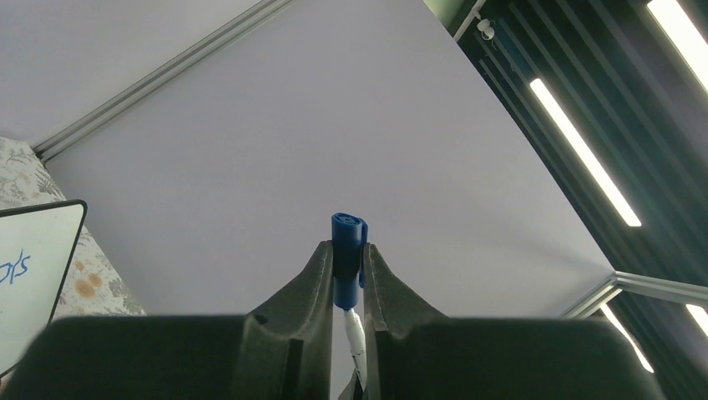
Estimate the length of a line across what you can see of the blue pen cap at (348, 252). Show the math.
Physical size ≈ 4.1 cm
Opposite edges: (348, 214), (348, 308)
Size in the image = 308 - 214 = 94 px
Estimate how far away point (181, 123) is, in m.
0.846
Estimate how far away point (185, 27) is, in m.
0.775
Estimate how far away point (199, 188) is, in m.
0.842
